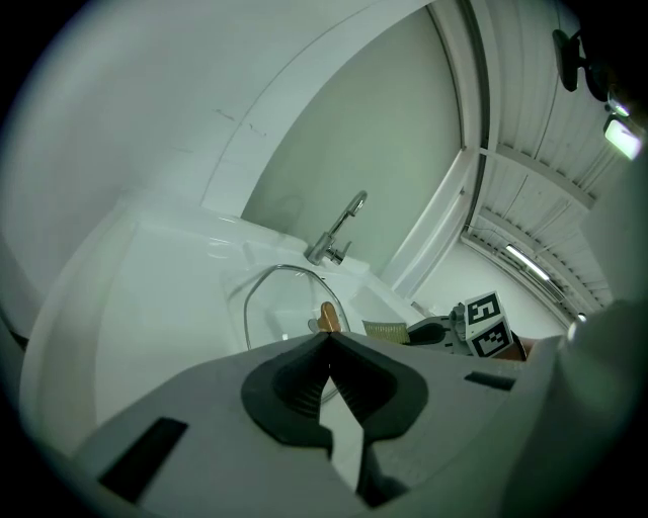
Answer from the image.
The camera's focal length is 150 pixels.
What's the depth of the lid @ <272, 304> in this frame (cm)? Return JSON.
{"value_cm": 38.4}
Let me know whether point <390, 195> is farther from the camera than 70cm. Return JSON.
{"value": true}
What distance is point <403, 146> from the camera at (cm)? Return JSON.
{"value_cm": 72.5}
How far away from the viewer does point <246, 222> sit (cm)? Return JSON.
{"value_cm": 35.4}
